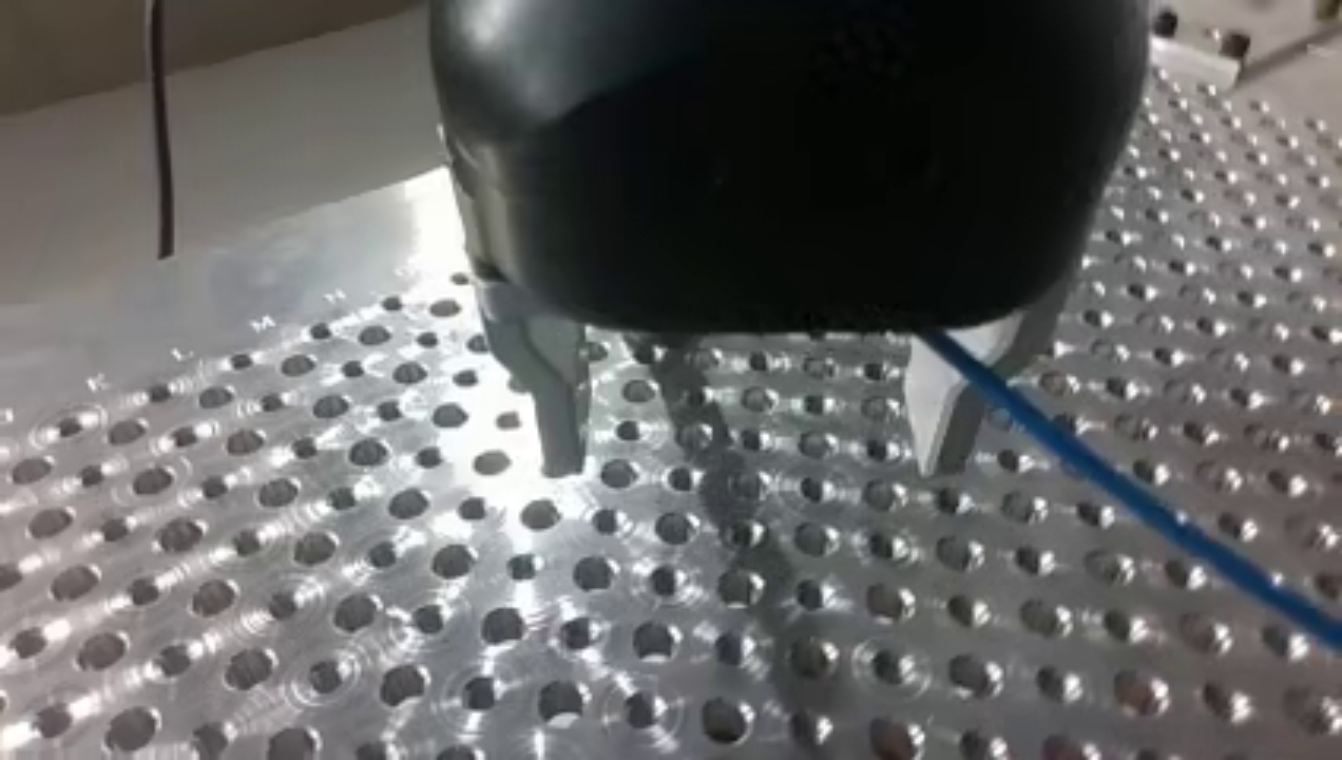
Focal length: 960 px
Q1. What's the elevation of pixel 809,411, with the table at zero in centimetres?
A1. 0.0 cm

